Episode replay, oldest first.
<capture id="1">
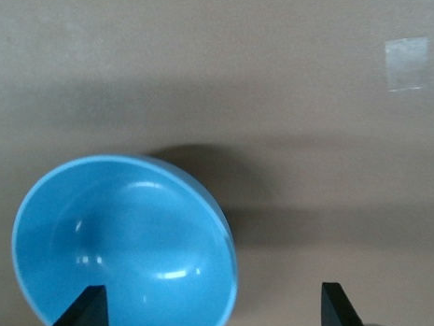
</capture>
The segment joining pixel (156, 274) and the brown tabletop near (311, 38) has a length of 19.1 cm.
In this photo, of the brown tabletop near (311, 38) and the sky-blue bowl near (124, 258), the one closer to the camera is the brown tabletop.
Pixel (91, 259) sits 26.0 cm from the camera.
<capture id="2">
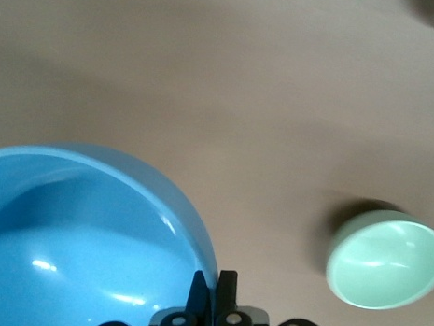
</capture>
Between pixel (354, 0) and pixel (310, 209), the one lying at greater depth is pixel (310, 209).
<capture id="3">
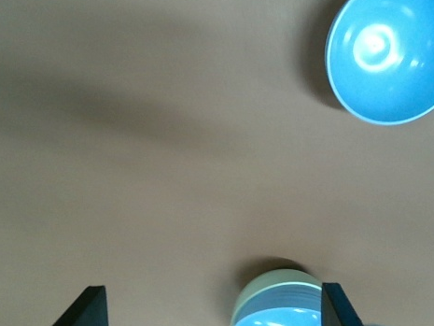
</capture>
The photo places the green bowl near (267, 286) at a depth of 41.3 cm.
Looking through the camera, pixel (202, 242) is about 44.9 cm away.
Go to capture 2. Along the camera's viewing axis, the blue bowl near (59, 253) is 19.8 cm out.
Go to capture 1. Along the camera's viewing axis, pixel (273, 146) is 23.5 cm out.
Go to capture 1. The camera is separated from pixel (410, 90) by 21.0 cm.
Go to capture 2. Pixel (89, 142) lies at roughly 40.5 cm from the camera.
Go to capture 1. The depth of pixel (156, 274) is 26.5 cm.
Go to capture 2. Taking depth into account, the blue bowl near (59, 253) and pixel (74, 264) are 1.0 cm apart.
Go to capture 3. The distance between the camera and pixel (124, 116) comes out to 38.2 cm.
